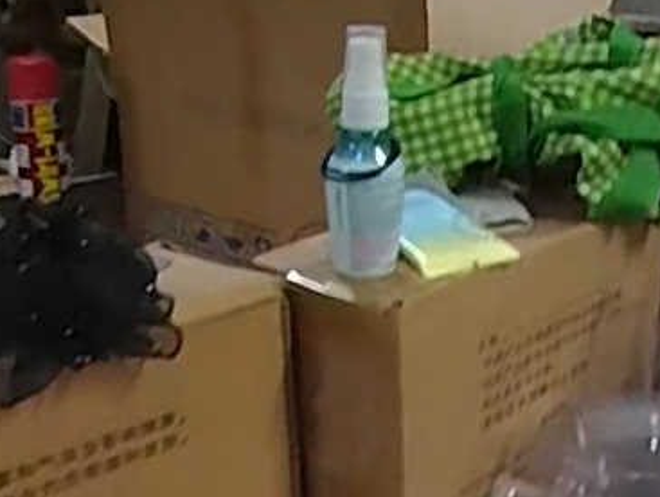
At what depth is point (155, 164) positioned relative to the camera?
58.08 inches

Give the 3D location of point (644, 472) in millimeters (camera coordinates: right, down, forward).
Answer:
(181, 129, 602)

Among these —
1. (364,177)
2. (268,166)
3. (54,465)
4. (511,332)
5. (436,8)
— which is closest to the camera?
(54,465)

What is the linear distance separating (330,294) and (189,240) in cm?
100.6

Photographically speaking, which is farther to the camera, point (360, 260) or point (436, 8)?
point (436, 8)

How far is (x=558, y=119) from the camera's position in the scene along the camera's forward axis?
624mm

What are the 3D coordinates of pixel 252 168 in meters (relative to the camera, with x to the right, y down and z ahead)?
(-0.098, -0.102, 1.360)

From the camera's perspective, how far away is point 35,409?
1.463 ft

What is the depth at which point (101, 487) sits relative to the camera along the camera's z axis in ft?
1.585

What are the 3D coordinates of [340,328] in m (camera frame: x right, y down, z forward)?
(0.006, 0.041, 0.549)

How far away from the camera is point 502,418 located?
0.584 meters

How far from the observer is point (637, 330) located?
67.9cm

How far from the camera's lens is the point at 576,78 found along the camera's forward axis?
629 millimetres

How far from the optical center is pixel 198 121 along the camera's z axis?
1.368 metres

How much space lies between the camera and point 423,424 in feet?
1.746

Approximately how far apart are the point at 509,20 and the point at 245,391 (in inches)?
30.41

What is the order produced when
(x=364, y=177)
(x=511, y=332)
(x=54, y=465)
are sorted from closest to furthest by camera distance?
(x=54, y=465) → (x=364, y=177) → (x=511, y=332)

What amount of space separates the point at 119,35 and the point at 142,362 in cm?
115.4

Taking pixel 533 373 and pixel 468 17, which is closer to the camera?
pixel 533 373

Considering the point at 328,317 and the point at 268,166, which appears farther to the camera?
the point at 268,166

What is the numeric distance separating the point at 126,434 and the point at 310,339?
4.42 inches

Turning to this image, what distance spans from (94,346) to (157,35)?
42.36 inches

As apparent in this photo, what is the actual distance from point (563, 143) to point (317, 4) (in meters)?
0.685
